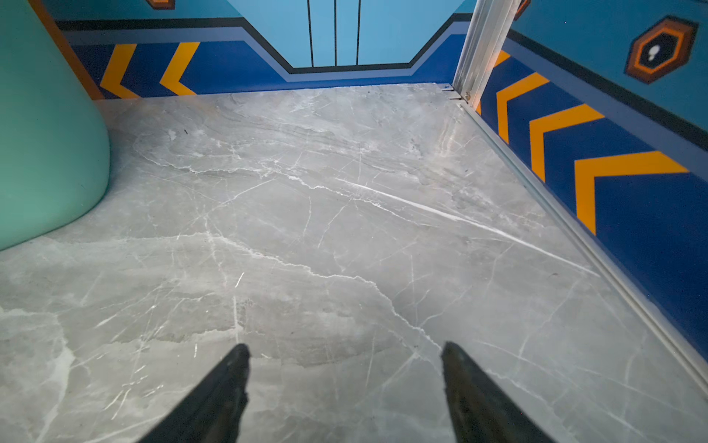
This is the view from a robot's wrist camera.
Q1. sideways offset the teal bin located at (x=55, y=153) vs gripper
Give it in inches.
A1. 8.6 inches left

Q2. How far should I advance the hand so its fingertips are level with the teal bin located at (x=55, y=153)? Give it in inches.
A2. 5.1 inches

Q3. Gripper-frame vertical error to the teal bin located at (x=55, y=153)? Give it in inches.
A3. 1.6 inches up

